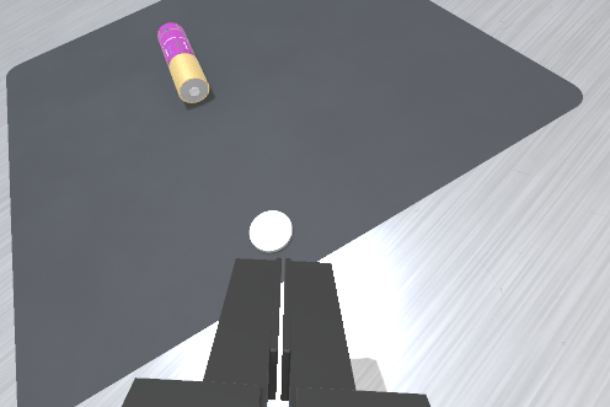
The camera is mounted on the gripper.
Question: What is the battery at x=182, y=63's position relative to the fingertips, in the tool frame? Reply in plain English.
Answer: Move the gripper 6.2cm left, 5.5cm up and 13.2cm forward.

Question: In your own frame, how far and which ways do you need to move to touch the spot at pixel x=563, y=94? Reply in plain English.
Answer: Looks like 13.1cm right, 4.2cm up and 9.3cm forward.

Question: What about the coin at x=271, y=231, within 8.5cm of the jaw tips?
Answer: Yes

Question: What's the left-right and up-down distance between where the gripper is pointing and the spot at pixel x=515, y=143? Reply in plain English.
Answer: Needs 10.2cm right and 2.1cm up to point at the spot at pixel x=515, y=143.

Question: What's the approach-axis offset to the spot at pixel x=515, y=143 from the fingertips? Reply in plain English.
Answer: That'd be 7.6cm.

